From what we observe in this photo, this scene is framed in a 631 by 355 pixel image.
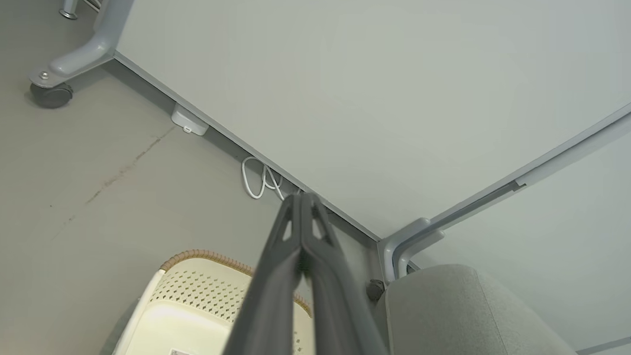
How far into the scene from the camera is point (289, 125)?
0.734 m

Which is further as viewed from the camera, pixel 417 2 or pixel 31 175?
pixel 417 2

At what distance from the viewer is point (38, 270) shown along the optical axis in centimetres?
39.5

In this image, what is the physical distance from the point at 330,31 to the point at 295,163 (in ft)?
1.132

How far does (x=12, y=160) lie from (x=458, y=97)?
0.868 meters

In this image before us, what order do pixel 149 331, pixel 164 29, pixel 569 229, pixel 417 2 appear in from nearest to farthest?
pixel 149 331, pixel 417 2, pixel 164 29, pixel 569 229

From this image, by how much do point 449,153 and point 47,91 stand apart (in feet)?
2.908

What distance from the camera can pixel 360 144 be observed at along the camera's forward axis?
754 millimetres

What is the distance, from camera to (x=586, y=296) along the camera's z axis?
41.83 inches

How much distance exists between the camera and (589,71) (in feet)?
1.978

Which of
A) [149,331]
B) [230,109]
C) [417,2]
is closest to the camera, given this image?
[149,331]

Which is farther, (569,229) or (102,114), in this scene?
(569,229)

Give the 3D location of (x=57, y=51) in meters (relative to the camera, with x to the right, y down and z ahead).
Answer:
(-0.594, -0.291, 0.631)

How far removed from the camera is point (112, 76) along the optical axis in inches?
27.40

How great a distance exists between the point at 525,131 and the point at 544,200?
257mm

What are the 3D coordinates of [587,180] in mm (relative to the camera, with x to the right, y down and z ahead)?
(723, 7, 756)

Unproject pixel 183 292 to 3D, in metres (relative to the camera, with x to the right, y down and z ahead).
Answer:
(-0.219, 0.191, 0.468)

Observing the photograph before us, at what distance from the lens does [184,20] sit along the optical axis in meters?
0.598

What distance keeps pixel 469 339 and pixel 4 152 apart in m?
0.872

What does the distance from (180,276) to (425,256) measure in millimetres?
843

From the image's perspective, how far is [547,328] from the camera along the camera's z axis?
0.657 meters

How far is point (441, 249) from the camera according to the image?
987 millimetres

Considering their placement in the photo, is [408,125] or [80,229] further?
[408,125]
